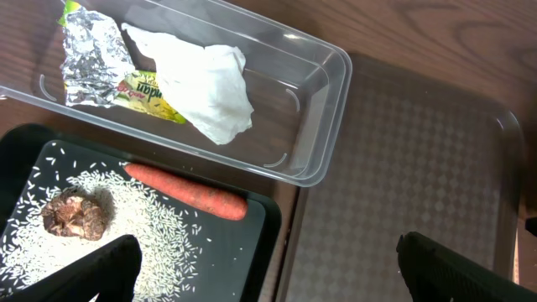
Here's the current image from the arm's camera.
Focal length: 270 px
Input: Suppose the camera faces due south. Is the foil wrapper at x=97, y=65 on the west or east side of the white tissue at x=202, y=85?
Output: east
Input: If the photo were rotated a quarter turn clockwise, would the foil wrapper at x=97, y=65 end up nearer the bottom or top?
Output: top
